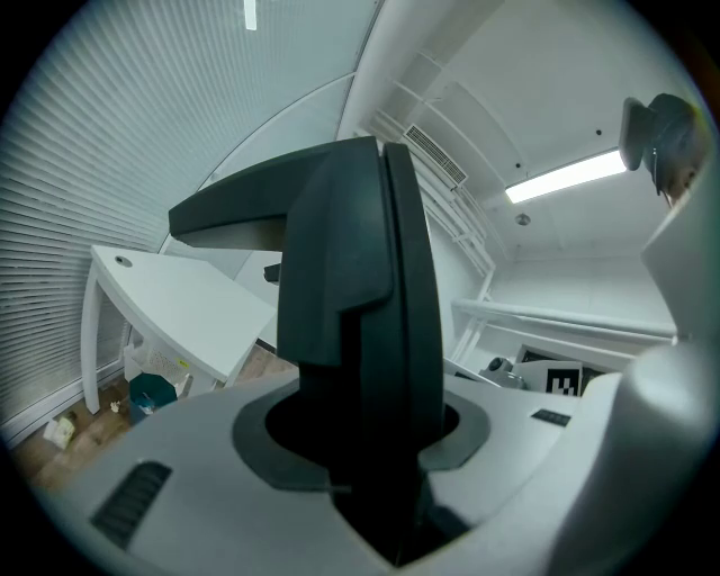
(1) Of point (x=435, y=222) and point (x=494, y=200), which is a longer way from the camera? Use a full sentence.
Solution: Of point (x=435, y=222) and point (x=494, y=200), the more distant from the viewpoint is point (x=435, y=222).
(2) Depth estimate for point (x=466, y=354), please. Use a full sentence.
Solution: From the lens, point (x=466, y=354) is about 2.26 m away.
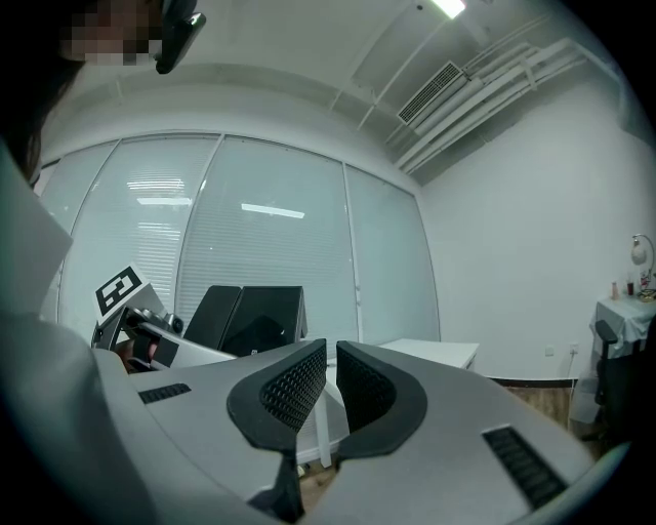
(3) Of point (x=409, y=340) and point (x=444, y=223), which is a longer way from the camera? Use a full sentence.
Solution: Of point (x=409, y=340) and point (x=444, y=223), the more distant from the viewpoint is point (x=444, y=223).
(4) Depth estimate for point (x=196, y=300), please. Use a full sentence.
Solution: From the lens, point (x=196, y=300) is about 0.63 m away.
